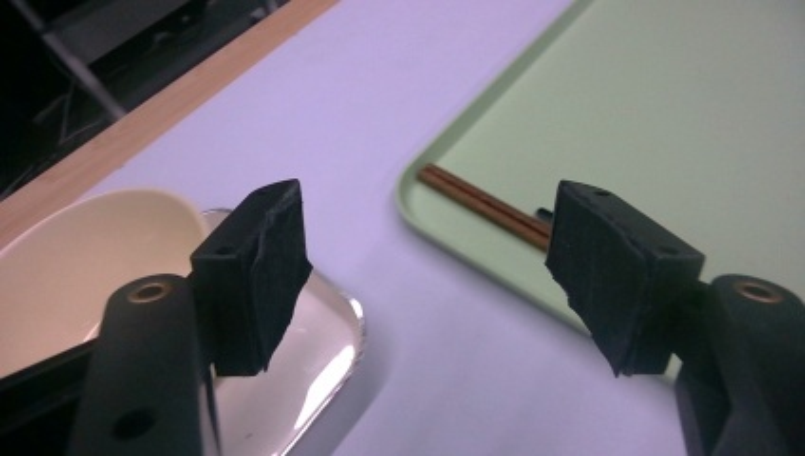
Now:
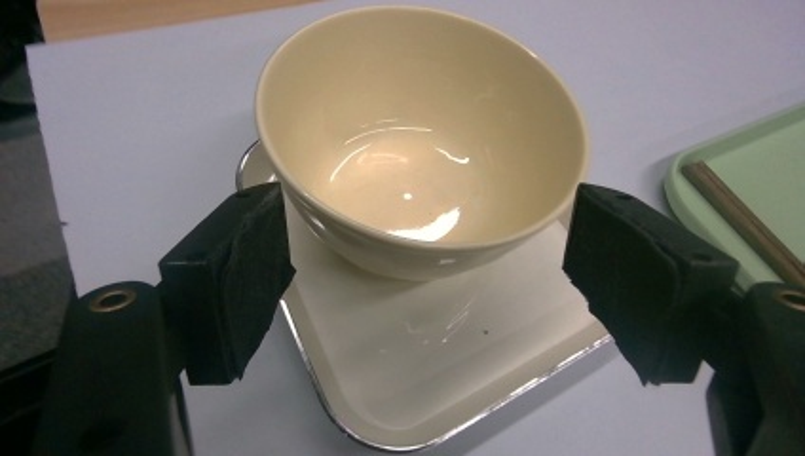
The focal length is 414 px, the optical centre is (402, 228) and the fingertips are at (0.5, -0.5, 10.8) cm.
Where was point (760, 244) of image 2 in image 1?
[492, 216]
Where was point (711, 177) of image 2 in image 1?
[439, 175]
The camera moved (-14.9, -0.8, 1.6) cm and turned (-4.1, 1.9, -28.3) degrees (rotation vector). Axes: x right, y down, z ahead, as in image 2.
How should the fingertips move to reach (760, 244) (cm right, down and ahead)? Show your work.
Match in image 1: (492, 216)
Lens distortion: small
Corrected for the turn = (492, 216) rotated by (4.1, -1.9, 28.3) degrees = (480, 228)
Parallax in x = 480 - 760 = -280 px
Pixels from centre = 480 - 402 = 78 px
Depth = (focal length * move right - pixels from centre * move ahead) / parallax = (414 * (-14.9) - 78 * 1.6) / (-280) = (-6168.6 - 124.8) / (-280) = -6293.4 / (-280) = 22.5 cm
Right of the camera: about 19.7 cm
Down from the camera: about 0.9 cm
Offset = (right, down, depth) - fingertips = (19.7, 0.9, 22.5) - (0.5, -0.5, 10.8) = (19.2, 1.4, 11.7) cm
If I closed now, would that point be between the fingertips? no
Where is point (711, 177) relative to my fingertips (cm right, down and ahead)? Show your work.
Match in image 1: (439, 175)
Lens distortion: small
Corrected for the turn = (439, 175) rotated by (4.1, -1.9, 28.3) degrees = (454, 167)
Parallax in x = 454 - 711 = -257 px
Pixels from centre = 454 - 402 = 52 px
Depth = (focal length * move right - pixels from centre * move ahead) / parallax = (414 * (-14.9) - 52 * 1.6) / (-257) = (-6168.6 - 83.2) / (-257) = -6251.8 / (-257) = 24.3 cm
Right of the camera: about 18.3 cm
Down from the camera: about -3.0 cm
Offset = (right, down, depth) - fingertips = (18.3, -3.0, 24.3) - (0.5, -0.5, 10.8) = (17.8, -2.5, 13.5) cm
If I closed now, would that point be between the fingertips? no
